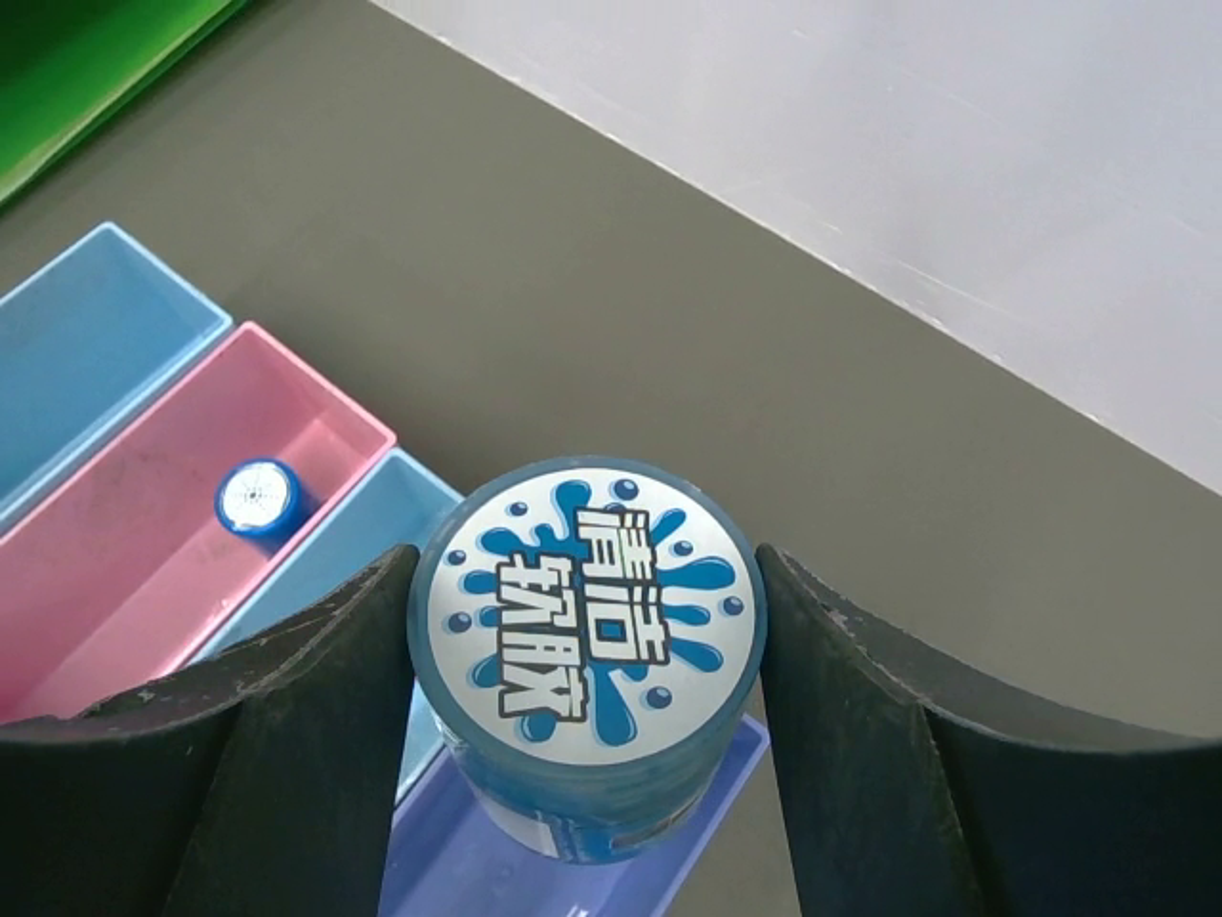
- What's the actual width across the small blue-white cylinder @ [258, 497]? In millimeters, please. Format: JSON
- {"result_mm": 29}
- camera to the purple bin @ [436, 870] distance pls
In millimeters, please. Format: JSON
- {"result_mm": 259}
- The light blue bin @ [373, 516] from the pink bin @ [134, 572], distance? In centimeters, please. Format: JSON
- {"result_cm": 10.6}
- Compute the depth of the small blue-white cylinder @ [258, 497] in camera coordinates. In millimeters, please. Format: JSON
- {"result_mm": 242}
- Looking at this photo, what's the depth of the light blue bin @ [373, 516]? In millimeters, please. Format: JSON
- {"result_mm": 260}
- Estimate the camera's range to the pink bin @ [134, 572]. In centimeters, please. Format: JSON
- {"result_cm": 28.4}
